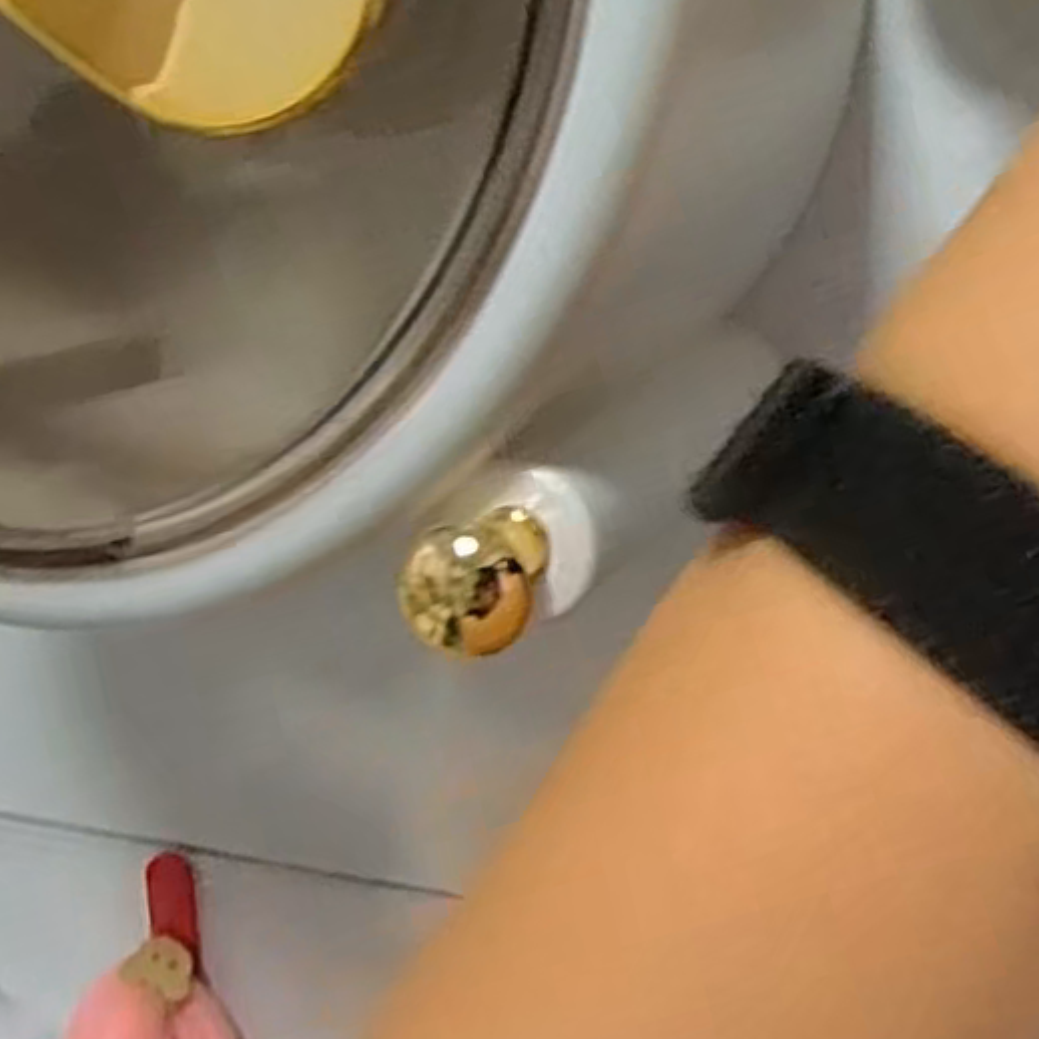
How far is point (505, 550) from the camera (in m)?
0.161
